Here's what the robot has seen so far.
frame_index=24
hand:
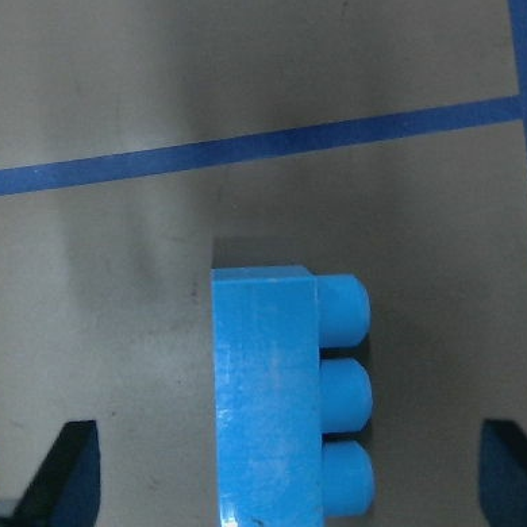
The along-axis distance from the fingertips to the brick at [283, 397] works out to 0.056 metres.
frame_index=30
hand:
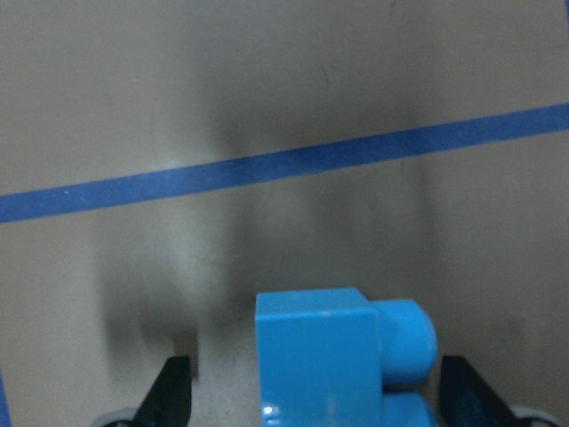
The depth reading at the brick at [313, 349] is 0.123 metres.
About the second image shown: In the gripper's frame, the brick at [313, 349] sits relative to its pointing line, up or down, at 0.021 metres up.
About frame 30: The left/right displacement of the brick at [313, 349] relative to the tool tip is 0.004 metres left.
